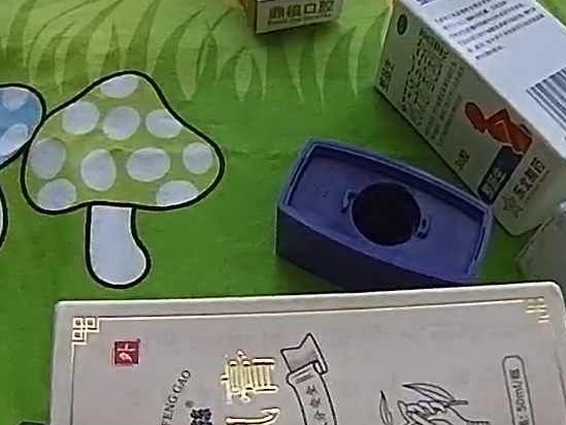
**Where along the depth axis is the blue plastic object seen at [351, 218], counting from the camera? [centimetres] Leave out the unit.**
15.0

